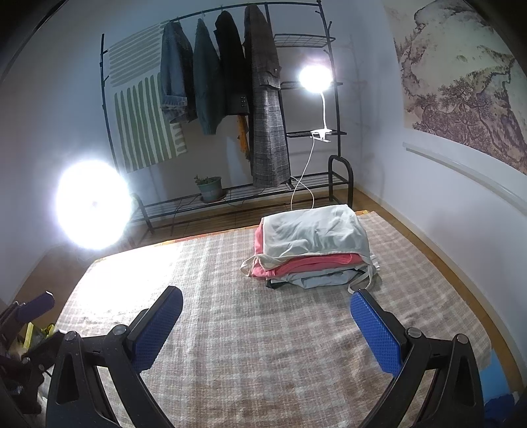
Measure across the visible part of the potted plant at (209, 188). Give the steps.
Physical span ≈ 15.5 cm
Edge pixels: (207, 176), (213, 201)
Apparent span = √((213 - 207)² + (201 - 176)²) = 26 px
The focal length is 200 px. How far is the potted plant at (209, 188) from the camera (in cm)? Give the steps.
Distance = focal length · physical span / apparent span = 200 · 15.5 / 26 = 119.2 cm
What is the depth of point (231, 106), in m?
0.753
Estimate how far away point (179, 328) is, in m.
0.356
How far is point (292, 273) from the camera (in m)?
0.430
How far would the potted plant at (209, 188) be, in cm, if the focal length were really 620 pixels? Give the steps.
Distance = focal length · physical span / apparent span = 620 · 15.5 / 26 = 369.6 cm
